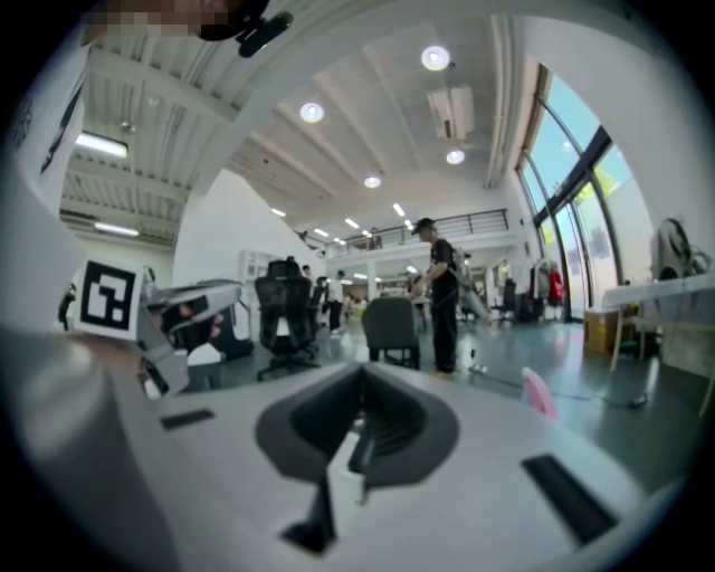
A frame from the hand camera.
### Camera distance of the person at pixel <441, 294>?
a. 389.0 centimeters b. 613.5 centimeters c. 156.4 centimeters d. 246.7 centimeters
c.

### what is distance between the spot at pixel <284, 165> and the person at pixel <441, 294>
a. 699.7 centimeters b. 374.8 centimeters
a.

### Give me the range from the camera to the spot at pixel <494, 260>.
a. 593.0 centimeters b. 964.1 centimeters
a.

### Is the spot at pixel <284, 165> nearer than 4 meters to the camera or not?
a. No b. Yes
a.

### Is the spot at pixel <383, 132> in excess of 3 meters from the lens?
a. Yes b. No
a.

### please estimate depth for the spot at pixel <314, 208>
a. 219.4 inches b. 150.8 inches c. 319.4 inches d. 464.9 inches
c.

